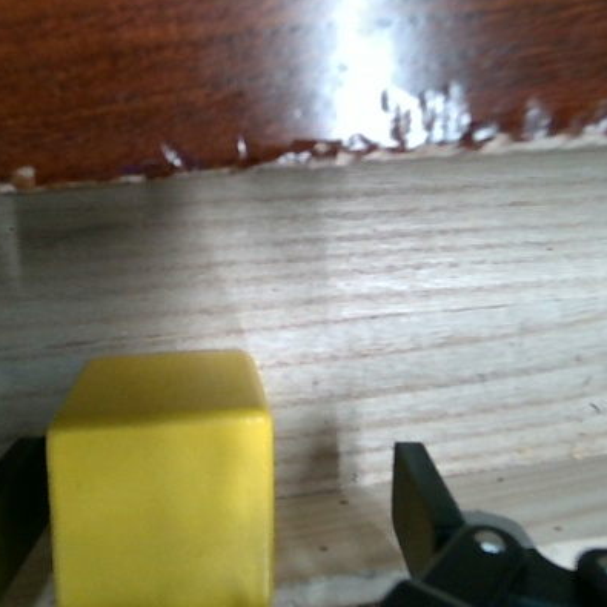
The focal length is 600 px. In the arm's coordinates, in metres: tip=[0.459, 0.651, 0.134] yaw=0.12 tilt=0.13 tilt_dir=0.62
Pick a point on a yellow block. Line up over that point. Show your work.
Yellow block: pixel (162, 475)
Going straight down, the gripper lands at: (227, 457)
Offset right in the image ≈ -0.016 m
Offset up in the image ≈ 0.010 m (as if seen from straight overhead; perspective puts the point's pixel below the landing spot)
Image right, in the arm's axes = (cos(yaw), sin(yaw)) = (cos(0.12), sin(0.12)) = (0.993, 0.120)
Image up, in the arm's axes = (-sin(yaw), cos(yaw)) = (-0.120, 0.993)
Move = offset right * image right + offset up * image up = -0.016 * (0.993, 0.120) + 0.010 * (-0.120, 0.993) = (-0.017, 0.008) m
New position = tip + move = (0.459, 0.651) + (-0.017, 0.008) = (0.442, 0.659) m
Distance to move = sqrt((-0.017)^2 + 0.008^2) = 0.019 m
Lined up before moving (within 0.02 m)? 0.019 < 0.02, so yes
